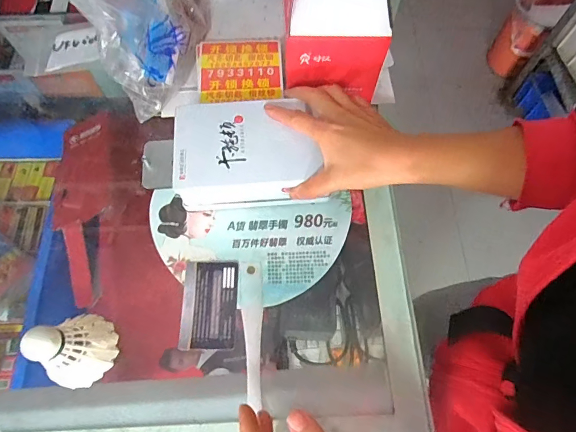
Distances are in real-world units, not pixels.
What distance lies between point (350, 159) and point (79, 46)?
39.3 cm

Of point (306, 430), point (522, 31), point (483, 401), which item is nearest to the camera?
point (306, 430)

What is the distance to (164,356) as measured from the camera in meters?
0.495

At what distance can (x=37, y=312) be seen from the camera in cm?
53.9

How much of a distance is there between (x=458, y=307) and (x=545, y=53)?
1.253 metres

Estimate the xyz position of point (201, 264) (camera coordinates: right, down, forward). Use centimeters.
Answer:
(-8.9, 4.9, 40.8)

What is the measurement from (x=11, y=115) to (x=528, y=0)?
5.591 feet

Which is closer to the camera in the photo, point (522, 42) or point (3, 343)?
point (3, 343)

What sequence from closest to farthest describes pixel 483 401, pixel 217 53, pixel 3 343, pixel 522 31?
1. pixel 483 401
2. pixel 217 53
3. pixel 3 343
4. pixel 522 31

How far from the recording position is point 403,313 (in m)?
0.401

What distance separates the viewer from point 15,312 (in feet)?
2.035

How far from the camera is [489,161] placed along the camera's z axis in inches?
13.04

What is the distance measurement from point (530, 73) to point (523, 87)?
58 millimetres

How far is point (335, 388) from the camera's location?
0.384m

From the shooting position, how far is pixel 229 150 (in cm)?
39.8

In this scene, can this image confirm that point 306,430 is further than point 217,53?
No

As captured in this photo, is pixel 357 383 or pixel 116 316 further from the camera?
pixel 116 316

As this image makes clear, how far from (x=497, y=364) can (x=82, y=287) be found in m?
0.512

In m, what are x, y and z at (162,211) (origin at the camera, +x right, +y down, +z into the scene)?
(-0.135, -0.005, 0.431)

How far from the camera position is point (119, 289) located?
19.84 inches

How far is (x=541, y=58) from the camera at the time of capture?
1392mm

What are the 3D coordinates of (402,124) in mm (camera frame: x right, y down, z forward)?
(549, -439, 1916)

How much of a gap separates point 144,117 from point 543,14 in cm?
165.5
